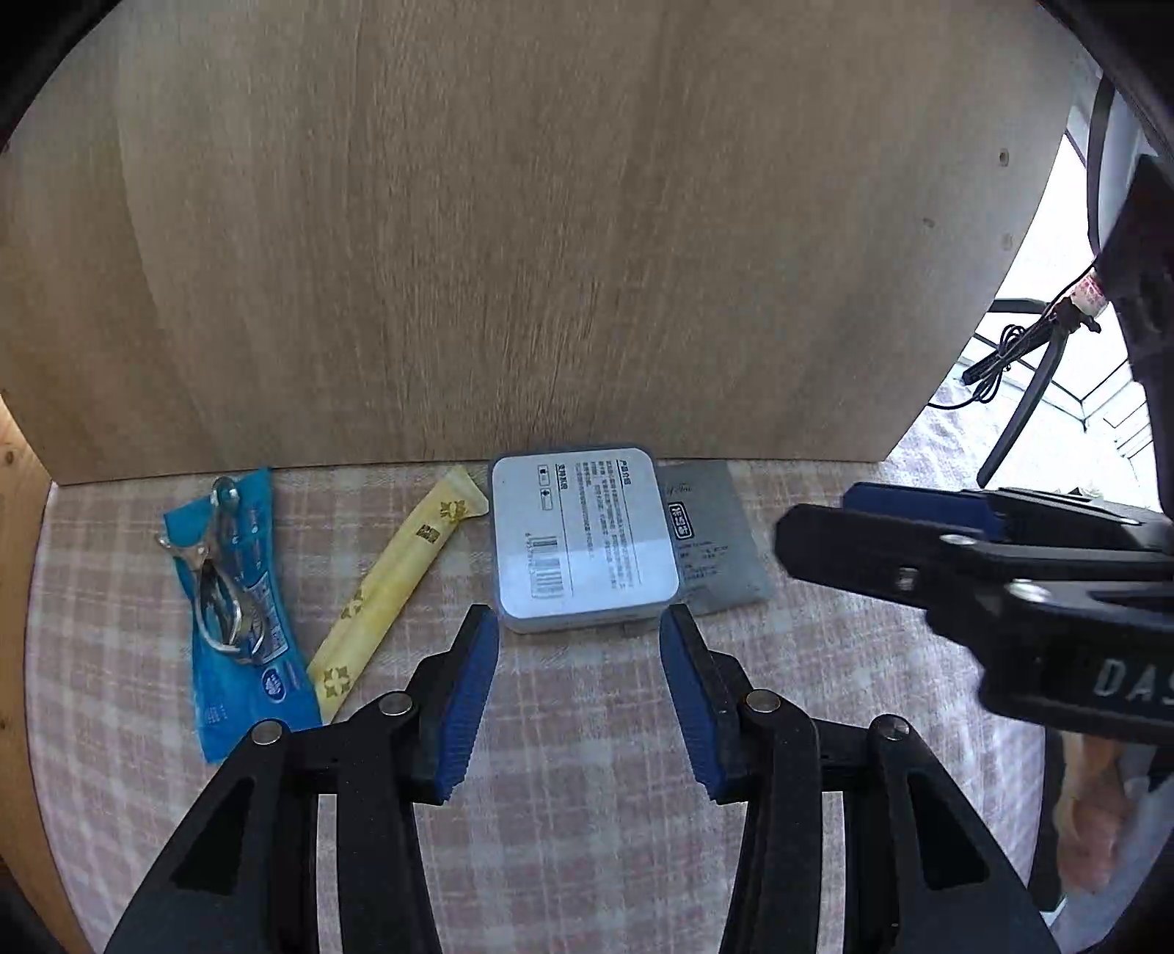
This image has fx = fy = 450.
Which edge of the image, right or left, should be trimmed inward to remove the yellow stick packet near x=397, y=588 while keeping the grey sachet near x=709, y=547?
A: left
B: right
A
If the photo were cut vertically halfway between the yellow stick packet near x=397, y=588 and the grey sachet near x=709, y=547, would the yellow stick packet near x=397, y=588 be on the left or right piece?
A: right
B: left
B
